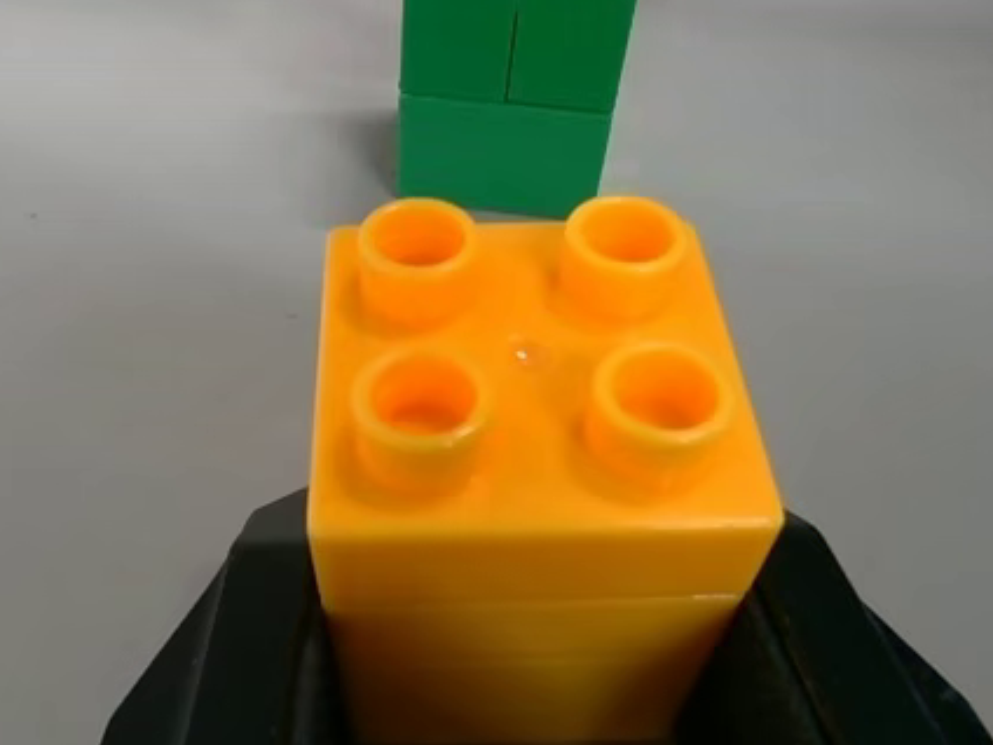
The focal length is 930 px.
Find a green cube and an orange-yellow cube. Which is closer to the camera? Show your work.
Green cube: pixel (523, 36), depth ≈ 12.3 cm
Orange-yellow cube: pixel (542, 462), depth ≈ 6.6 cm
Compare the depths: 6.6 < 12.3
Closer: orange-yellow cube
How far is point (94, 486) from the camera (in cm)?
10.3
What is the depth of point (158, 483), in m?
0.102
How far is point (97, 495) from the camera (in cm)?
10.2
